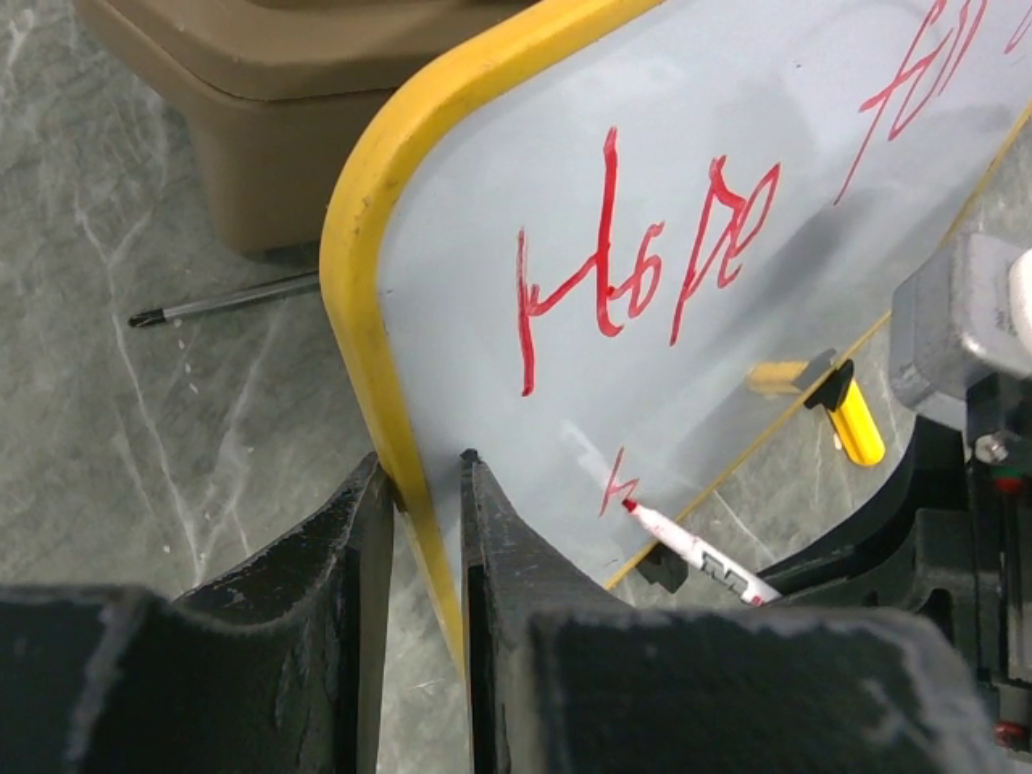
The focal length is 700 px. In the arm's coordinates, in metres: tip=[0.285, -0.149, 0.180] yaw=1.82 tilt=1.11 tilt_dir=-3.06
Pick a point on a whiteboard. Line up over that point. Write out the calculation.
Whiteboard: pixel (811, 210)
Going straight down, the gripper lands at: (430, 472)
Error right in the image ≈ 0.107 m
Error up in the image ≈ 0.076 m
Image right, in the arm's axes = (cos(yaw), sin(yaw)) = (cos(1.82), sin(1.82)) = (-0.247, 0.969)
Image up, in the arm's axes = (-sin(yaw), cos(yaw)) = (-0.969, -0.247)
Move = error right * image right + error up * image up = 0.107 * (-0.247, 0.969) + 0.076 * (-0.969, -0.247) = (-0.100, 0.085) m
Target = tip + move = (0.285, -0.149) + (-0.100, 0.085) = (0.185, -0.064) m
Distance to move = sqrt((-0.100)^2 + 0.085^2) = 0.131 m
Lined up already (within 0.02 m)? 0.131 >= 0.02, so no
